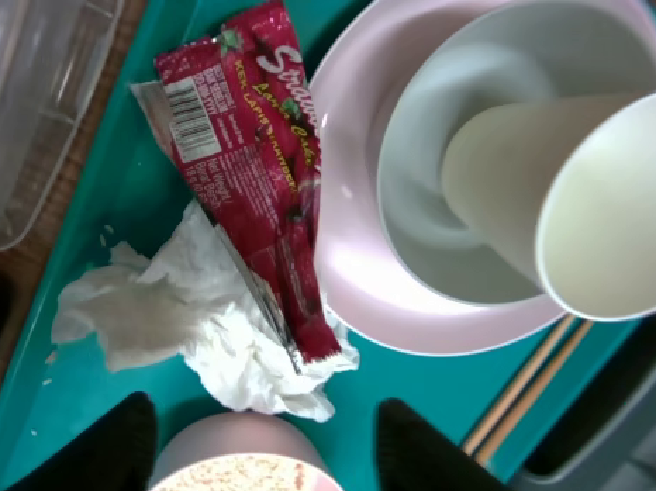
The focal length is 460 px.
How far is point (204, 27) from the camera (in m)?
0.194
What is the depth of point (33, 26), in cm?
18.4
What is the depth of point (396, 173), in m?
0.211
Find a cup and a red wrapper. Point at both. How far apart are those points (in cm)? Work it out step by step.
Cup: pixel (580, 175), depth ≈ 14.7 cm
Red wrapper: pixel (245, 142), depth ≈ 18.7 cm
Offset across the image ≈ 11.3 cm
Depth offset = 18.7 - 14.7 = 4.0 cm
Straight-line distance = sqrt(offset across the image^2 + depth offset^2) = sqrt(11.3^2 + 4.0^2) = 12.0 cm
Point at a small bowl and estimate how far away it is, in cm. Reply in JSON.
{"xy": [232, 441], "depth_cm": 22.9}
